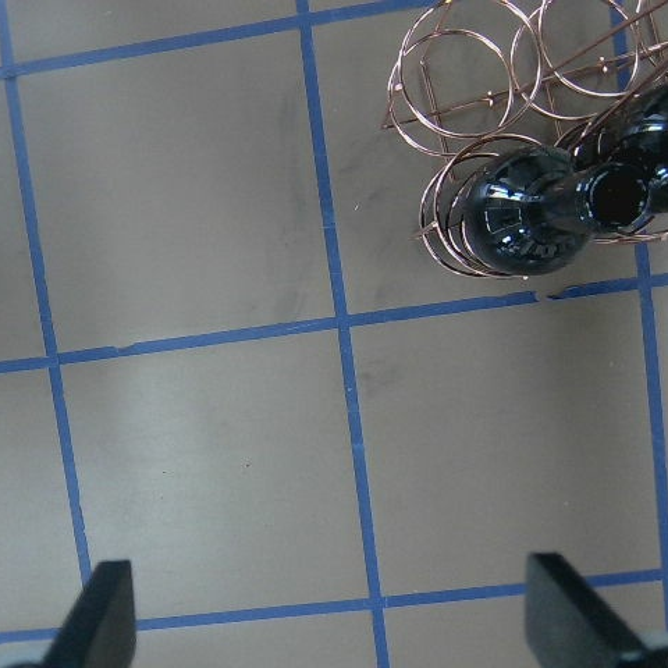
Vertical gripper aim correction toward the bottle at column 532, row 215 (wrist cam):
Up
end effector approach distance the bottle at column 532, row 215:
19cm
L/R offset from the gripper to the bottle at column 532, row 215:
Right: 12cm
